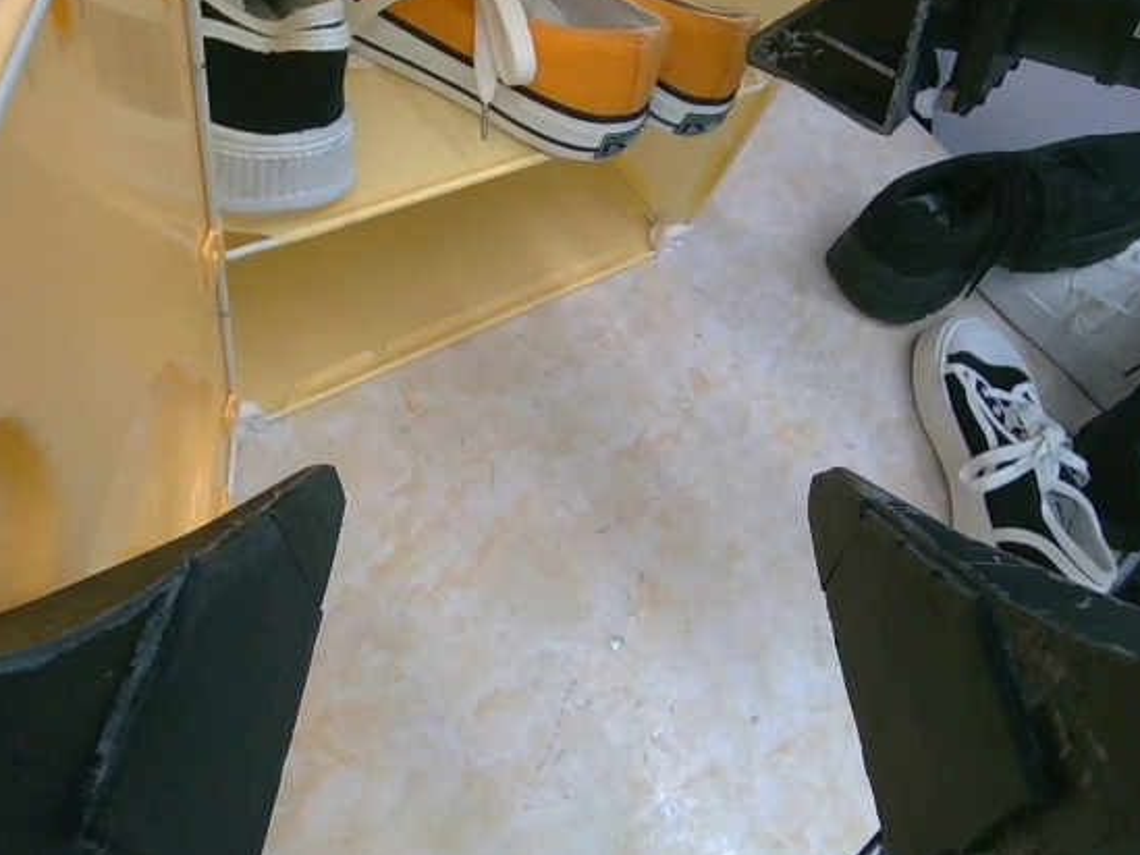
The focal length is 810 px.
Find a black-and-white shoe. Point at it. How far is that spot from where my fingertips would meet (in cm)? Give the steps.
Where the fingertips would meet: pixel (576, 490), depth ~ 14.9 cm
Black-and-white shoe: pixel (1014, 472), depth ~ 52.3 cm
Forward = object depth - fingertip depth = 52.3 - 14.9 = 37.4 cm
Right of the fingertips ~ 28.7 cm
Down from the fingertips ~ 3.7 cm
Straight-line distance = sqrt(forward**2 + right**2 + down**2) = sqrt(37.4**2 + 28.7**2 + 3.7**2) = 47.3 cm
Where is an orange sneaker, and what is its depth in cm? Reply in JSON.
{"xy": [493, 21], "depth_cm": 36.5}
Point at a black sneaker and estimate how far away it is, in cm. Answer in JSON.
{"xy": [1062, 206], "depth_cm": 59.2}
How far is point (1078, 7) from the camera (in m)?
0.280
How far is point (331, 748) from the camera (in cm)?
39.1
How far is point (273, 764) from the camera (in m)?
0.120
